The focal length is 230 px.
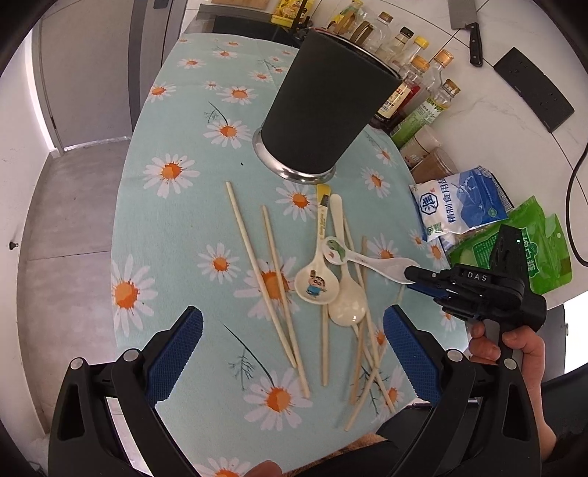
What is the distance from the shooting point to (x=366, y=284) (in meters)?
0.25

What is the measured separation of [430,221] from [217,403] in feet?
1.26

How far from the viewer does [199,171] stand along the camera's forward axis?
22.0cm

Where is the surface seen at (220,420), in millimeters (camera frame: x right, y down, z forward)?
(-61, 143, 137)

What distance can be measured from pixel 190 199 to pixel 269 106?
0.22m

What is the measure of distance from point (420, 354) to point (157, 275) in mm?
191

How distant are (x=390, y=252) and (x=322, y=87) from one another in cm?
21.8

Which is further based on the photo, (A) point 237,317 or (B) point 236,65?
(B) point 236,65

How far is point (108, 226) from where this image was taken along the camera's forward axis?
891 mm

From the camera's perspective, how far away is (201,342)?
0.16m

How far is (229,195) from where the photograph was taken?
224 mm

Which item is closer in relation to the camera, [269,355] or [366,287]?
[269,355]

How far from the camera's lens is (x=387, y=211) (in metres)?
0.32

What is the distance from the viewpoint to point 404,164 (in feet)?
1.30

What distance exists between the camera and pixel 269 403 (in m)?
0.16

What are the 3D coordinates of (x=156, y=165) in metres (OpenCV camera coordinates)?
(-0.151, -0.087, 0.202)

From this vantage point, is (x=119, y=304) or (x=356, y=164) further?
(x=356, y=164)
